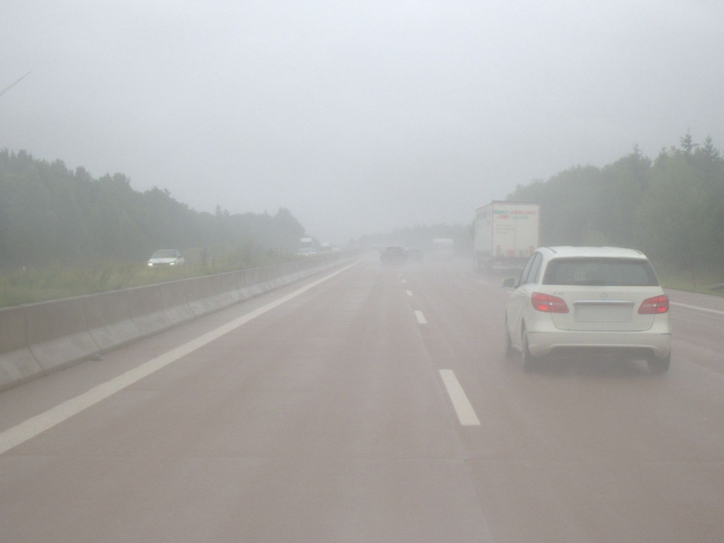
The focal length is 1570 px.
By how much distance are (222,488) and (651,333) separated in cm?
789

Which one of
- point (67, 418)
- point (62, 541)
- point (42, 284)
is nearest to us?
point (62, 541)

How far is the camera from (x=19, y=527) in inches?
332

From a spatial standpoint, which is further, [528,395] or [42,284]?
[42,284]

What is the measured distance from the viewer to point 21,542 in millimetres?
8034

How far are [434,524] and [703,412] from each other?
8.80 metres

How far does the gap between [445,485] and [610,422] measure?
7.17 metres

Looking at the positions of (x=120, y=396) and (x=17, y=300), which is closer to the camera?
(x=120, y=396)

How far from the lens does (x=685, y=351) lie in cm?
1691

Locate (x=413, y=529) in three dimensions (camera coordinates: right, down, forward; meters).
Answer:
(0.29, 1.41, 8.63)

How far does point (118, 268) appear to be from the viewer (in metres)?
24.2

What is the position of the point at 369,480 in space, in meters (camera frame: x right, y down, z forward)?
(0.05, 1.37, 10.35)

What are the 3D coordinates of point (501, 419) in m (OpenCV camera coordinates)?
(1.26, 1.33, 14.23)

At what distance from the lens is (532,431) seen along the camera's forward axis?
17.1 metres

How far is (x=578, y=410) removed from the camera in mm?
16973

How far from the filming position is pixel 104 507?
904 centimetres

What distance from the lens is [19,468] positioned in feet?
35.6

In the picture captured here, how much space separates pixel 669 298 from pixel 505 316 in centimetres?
178

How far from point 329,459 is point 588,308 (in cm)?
631

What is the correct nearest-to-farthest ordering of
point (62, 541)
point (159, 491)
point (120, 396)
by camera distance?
point (62, 541) → point (159, 491) → point (120, 396)

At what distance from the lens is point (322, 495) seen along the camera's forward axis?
942cm

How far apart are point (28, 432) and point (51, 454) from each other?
1.05m

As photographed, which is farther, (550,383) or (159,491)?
(550,383)
